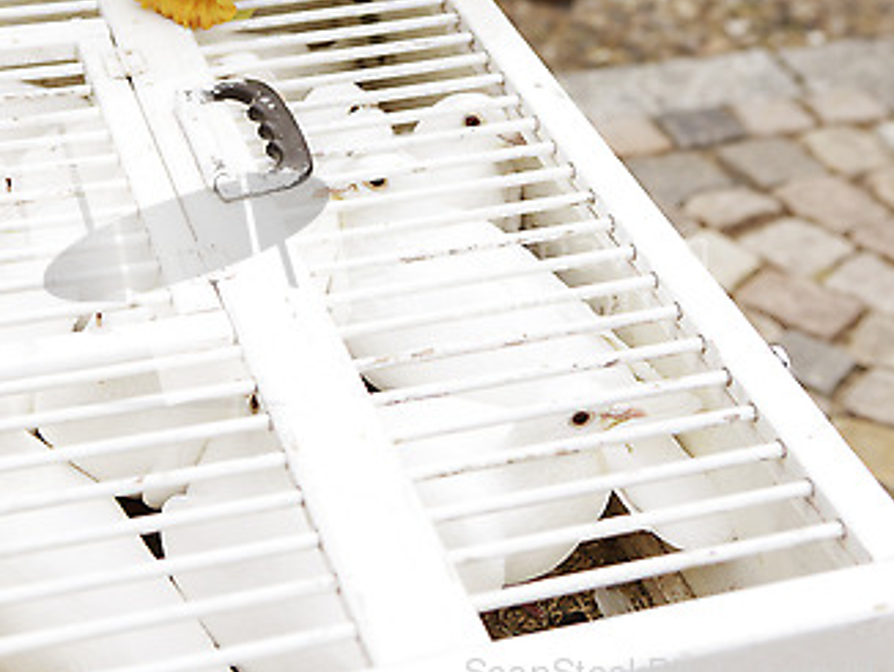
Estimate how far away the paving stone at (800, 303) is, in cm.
233.8
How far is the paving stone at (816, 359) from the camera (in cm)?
222.3
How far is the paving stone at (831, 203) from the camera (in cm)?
257.4
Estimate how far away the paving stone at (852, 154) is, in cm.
271.5
